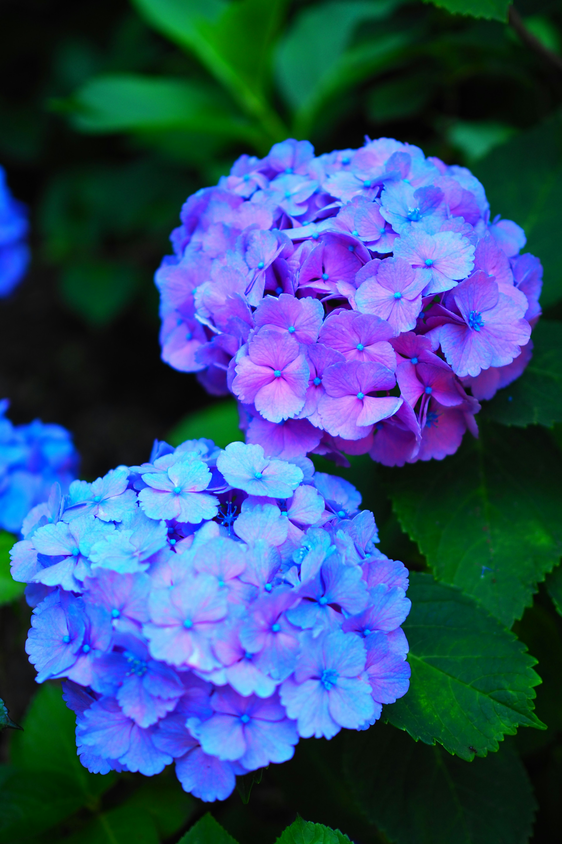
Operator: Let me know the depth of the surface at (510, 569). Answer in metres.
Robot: 0.474 metres.
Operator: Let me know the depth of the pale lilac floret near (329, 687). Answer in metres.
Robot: 0.372 metres.
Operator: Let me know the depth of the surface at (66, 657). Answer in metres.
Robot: 0.382 metres.
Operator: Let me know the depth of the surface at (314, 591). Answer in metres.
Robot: 0.383 metres.
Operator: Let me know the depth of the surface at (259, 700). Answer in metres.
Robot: 0.372 metres.
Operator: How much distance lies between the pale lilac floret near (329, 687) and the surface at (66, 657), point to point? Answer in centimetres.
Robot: 10.1 centimetres.
